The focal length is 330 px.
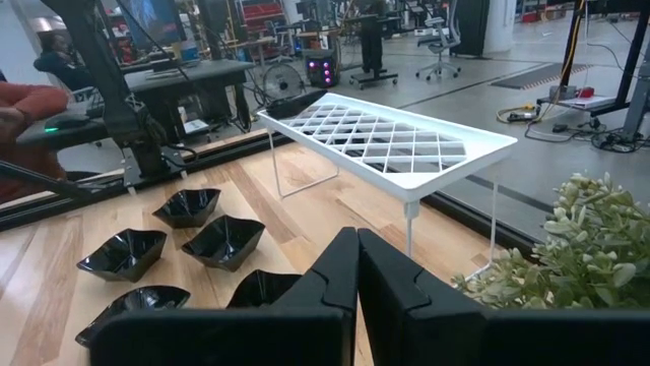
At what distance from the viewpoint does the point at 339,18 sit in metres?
3.745

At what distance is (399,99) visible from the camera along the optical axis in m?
3.293

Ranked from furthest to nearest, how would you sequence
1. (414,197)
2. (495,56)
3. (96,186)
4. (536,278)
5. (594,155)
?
1. (495,56)
2. (594,155)
3. (96,186)
4. (414,197)
5. (536,278)

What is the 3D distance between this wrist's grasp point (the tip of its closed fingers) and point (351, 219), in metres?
0.399

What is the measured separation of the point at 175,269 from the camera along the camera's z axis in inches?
17.33

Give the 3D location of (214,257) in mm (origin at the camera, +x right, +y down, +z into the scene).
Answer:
(-150, 100, 447)

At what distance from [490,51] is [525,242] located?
4880 millimetres

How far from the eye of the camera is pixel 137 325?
34 millimetres

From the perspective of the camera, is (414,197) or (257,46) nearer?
(414,197)

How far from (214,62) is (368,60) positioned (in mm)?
2946

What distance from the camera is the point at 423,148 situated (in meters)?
0.333

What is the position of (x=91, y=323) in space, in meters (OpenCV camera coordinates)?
(-0.249, 0.149, 0.347)

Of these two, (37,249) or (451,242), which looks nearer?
(451,242)

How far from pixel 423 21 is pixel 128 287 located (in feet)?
15.072

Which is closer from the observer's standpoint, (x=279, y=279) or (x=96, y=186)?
(x=279, y=279)

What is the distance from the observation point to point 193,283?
1.359 ft

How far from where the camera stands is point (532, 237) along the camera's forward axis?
387mm

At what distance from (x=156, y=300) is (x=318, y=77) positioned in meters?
3.747

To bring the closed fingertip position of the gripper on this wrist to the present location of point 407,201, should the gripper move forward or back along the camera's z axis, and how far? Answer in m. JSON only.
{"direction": "forward", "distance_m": 0.154}

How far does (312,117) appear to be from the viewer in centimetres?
47.8

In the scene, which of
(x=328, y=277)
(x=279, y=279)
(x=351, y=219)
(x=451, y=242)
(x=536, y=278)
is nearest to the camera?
(x=328, y=277)

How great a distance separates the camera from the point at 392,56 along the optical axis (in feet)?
16.219

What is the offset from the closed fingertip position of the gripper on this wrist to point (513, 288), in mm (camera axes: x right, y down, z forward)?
(67, 25, 26)

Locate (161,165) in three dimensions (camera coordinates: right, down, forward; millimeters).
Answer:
(-346, -39, 694)

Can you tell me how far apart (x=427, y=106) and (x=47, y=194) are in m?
2.981

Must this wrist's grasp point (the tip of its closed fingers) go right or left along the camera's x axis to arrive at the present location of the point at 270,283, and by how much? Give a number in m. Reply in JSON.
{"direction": "left", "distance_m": 0.070}

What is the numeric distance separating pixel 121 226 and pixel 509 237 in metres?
0.586
